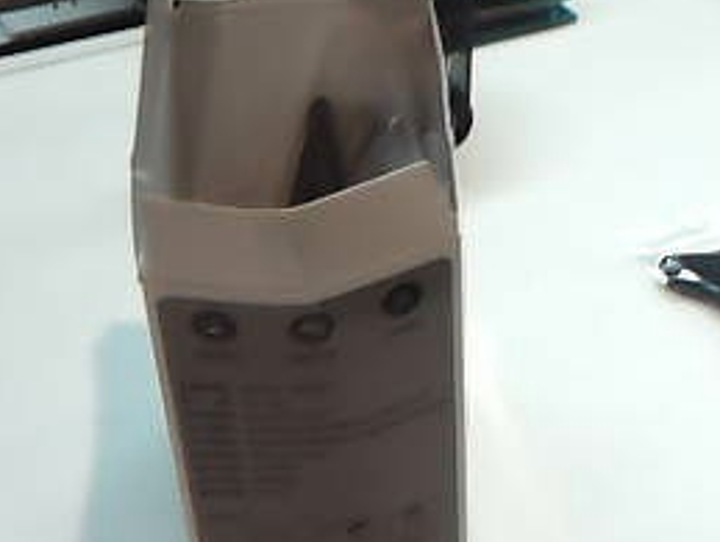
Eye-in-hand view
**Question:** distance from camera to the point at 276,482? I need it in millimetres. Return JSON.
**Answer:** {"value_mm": 360}

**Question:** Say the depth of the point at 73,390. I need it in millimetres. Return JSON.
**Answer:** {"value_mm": 516}

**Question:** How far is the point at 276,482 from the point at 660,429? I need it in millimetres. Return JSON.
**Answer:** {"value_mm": 190}

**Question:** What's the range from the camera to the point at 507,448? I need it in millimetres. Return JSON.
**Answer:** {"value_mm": 485}

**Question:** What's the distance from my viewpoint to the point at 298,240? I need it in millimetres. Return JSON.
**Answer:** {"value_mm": 299}

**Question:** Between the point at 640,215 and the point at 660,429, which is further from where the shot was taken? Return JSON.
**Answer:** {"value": "point at 640,215"}

